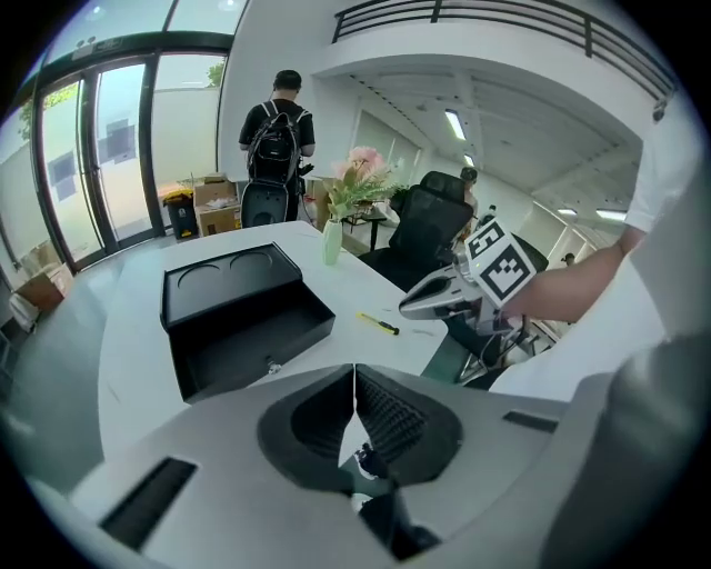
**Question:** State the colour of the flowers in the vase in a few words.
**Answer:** Pink

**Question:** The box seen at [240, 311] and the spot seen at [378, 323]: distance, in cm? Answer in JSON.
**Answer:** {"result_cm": 26.7}

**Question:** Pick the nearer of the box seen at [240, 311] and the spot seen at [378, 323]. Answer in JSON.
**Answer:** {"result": "box"}

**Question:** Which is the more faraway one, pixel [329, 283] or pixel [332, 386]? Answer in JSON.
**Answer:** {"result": "pixel [329, 283]"}

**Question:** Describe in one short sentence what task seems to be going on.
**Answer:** Someone seems to be using hand-held grippers to handle items at a table, perhaps to put something in the open box.

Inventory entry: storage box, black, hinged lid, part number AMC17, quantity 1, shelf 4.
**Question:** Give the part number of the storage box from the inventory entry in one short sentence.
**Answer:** The storage box's part number is AMC17.

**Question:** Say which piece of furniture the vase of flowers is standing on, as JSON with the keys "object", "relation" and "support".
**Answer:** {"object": "vase of flowers", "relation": "on", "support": "white table"}

